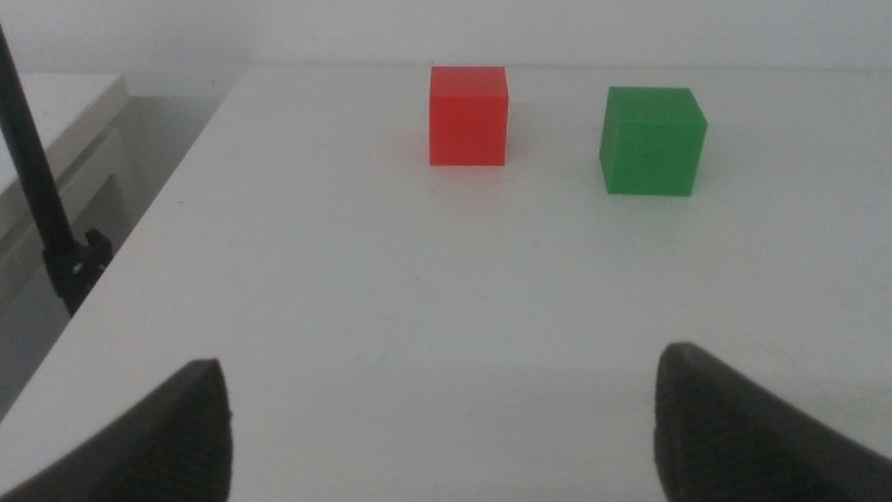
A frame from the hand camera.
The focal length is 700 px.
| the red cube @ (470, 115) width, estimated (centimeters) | 5 |
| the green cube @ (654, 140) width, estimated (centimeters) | 6 |
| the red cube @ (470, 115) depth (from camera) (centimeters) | 45 |
